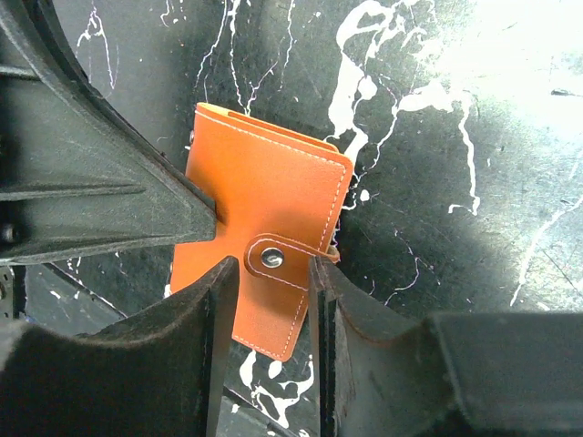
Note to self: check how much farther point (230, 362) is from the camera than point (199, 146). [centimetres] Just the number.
5
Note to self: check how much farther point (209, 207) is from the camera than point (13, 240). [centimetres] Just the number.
4
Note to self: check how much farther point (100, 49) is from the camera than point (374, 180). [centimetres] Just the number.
5
